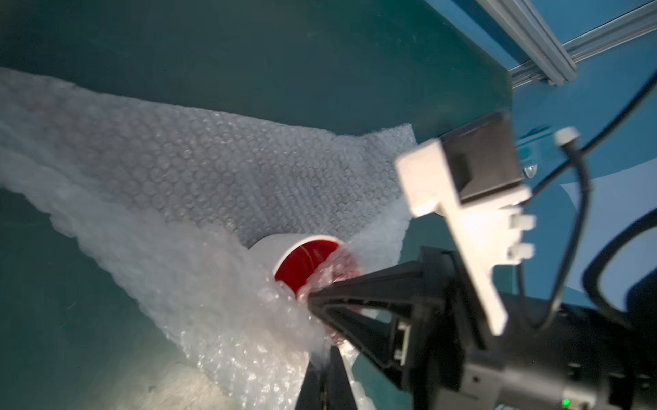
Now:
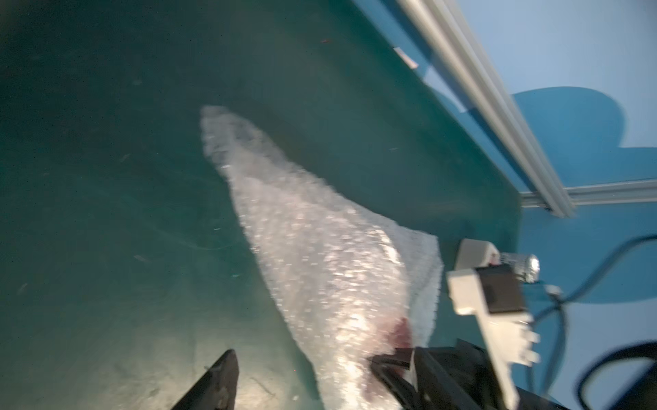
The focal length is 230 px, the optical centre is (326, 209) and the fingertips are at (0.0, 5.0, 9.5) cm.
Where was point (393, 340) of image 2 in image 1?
[339, 271]
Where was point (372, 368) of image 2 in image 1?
[315, 313]
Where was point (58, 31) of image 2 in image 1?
out of view
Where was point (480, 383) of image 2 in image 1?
[451, 301]
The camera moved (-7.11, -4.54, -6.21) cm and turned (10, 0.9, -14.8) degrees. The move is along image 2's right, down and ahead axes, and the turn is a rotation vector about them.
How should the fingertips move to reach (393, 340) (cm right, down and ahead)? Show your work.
In image 1: (339, 271)
Lens distortion: small
Without the rotation = (339, 271) rotated by (-10, -0.9, 14.8) degrees = (313, 317)
Shift in x = 313 - 393 = -80 px
Pixels from centre = 313 - 326 = -13 px
Depth = (focal length · move right - pixels from centre · move ahead) / shift = (230 · (-7.11) - (-13) · (-6.21)) / (-80) = (-1635.3 - 80.73) / (-80) = -1716.03 / (-80) = 21.5 cm
Right of the camera ≈ 6.2 cm
Down from the camera ≈ 11.4 cm
From the fingertips = (right, down, depth) - fingertips = (6.2, 11.4, 21.5) - (0.0, 5.0, 9.5) = (6.2, 6.4, 12.0) cm
Between the fingers? no
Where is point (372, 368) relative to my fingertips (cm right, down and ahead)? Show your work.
In image 1: (315, 313)
Lens distortion: small
Without the rotation = (315, 313) rotated by (-10, -0.9, 14.8) degrees = (276, 358)
Shift in x = 276 - 372 = -96 px
Pixels from centre = 276 - 326 = -50 px
Depth = (focal length · move right - pixels from centre · move ahead) / shift = (230 · (-7.11) - (-50) · (-6.21)) / (-96) = (-1635.3 - 310.5) / (-96) = -1945.8 / (-96) = 20.3 cm
Right of the camera ≈ 4.1 cm
Down from the camera ≈ 13.1 cm
From the fingertips = (right, down, depth) - fingertips = (4.1, 13.1, 20.3) - (0.0, 5.0, 9.5) = (4.1, 8.1, 10.8) cm
Between the fingers? no
